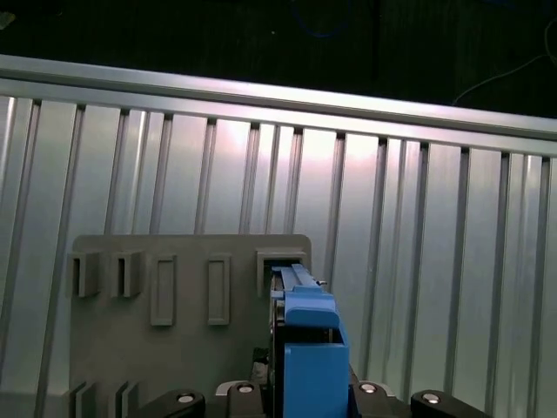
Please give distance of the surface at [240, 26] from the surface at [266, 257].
1.097 metres
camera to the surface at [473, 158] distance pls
0.323 metres
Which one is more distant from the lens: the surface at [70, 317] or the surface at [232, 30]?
The surface at [232, 30]
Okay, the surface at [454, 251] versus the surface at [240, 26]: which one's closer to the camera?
The surface at [454, 251]
